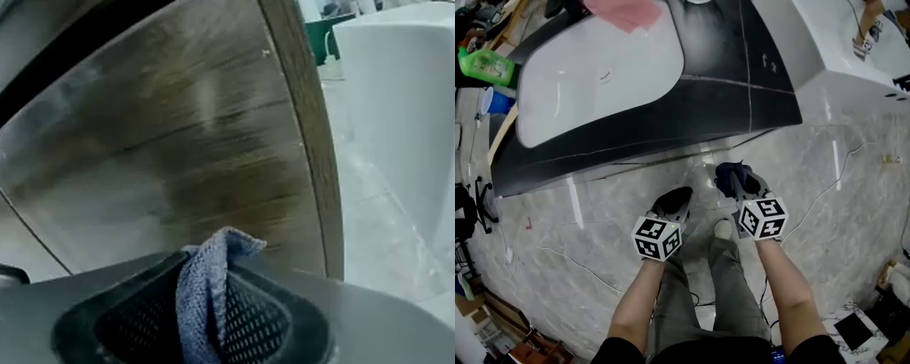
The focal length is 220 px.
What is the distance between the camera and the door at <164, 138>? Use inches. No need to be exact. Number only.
6
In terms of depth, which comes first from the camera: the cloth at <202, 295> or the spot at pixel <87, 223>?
cloth at <202, 295>
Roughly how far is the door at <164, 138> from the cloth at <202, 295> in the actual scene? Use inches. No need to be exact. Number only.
4
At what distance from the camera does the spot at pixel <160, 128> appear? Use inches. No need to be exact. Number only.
6
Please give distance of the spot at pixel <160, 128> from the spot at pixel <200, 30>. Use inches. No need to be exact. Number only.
3
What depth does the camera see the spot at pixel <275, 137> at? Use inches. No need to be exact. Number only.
6
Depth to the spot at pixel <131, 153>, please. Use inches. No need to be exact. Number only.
6
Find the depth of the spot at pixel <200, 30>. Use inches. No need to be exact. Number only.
4
